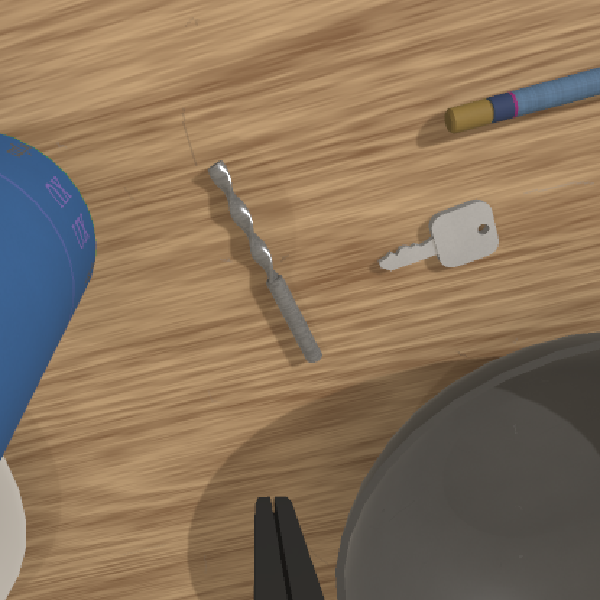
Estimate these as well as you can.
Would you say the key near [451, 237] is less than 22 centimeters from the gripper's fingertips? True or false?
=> True.
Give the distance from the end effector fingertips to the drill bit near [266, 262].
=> Distance is 11.8 centimeters.
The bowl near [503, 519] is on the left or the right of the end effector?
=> Should be right.
